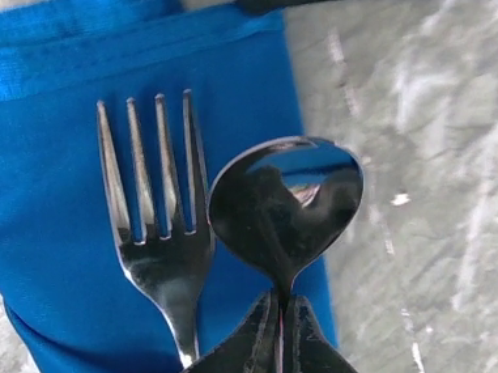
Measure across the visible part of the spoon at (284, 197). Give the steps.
Actual span: about 3.5 cm
Edges: (243, 259), (324, 138)
Span in pixels = sqrt((324 - 243)^2 + (259 - 138)^2) = 146 px
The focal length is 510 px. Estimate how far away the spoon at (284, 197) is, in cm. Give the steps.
Distance = focal length * actual span / span in pixels = 510 * 3.5 / 146 = 12.2 cm
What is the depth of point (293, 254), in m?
0.126
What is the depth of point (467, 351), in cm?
22.4
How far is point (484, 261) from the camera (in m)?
0.206
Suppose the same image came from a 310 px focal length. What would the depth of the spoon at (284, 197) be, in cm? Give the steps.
Distance = focal length * actual span / span in pixels = 310 * 3.5 / 146 = 7.4 cm
